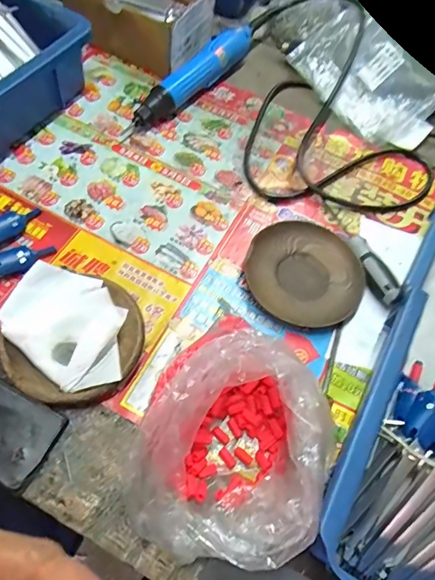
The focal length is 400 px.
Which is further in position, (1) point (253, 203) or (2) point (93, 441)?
(1) point (253, 203)

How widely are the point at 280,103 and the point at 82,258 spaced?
1.068 feet

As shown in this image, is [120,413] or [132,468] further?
[120,413]

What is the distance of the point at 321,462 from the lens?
28.2 cm

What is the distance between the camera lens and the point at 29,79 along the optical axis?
39.4 cm

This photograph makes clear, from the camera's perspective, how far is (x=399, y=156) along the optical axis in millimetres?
502

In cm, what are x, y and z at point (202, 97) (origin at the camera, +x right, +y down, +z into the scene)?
(-1.9, -24.6, 51.5)

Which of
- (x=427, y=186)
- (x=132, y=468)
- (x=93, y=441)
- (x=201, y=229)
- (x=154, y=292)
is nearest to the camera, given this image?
(x=132, y=468)

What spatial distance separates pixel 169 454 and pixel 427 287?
294 mm

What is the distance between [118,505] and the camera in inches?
11.73

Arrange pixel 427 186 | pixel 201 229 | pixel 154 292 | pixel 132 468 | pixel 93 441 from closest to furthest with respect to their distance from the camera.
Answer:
pixel 132 468 → pixel 93 441 → pixel 154 292 → pixel 201 229 → pixel 427 186

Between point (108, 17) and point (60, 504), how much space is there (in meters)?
0.513

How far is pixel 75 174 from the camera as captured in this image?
0.441 m

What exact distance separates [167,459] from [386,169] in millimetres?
413

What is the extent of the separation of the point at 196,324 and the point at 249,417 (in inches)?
3.82

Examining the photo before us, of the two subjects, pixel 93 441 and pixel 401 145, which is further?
pixel 401 145

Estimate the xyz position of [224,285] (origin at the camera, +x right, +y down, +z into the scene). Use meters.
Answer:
(0.006, -0.005, 0.391)

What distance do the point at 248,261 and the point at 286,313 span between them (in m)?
0.063

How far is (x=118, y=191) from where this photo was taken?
0.433 meters

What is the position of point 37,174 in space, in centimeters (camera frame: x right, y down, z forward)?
(-19.4, -12.5, 43.5)

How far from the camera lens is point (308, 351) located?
370mm

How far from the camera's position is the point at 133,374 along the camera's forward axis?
34.2 centimetres

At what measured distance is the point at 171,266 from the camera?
398 millimetres
